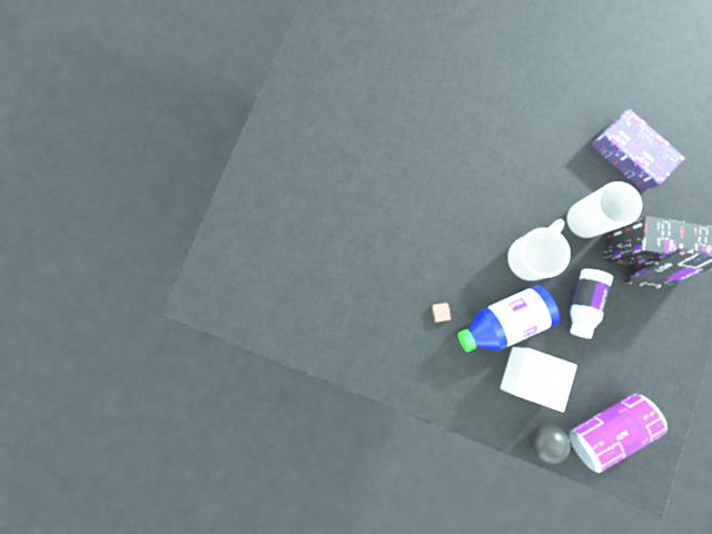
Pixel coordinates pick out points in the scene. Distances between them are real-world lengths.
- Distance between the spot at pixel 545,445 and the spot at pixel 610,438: 91 millimetres
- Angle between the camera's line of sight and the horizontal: 82 degrees
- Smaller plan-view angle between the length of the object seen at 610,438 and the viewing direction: 60 degrees
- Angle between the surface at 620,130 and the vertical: 89 degrees
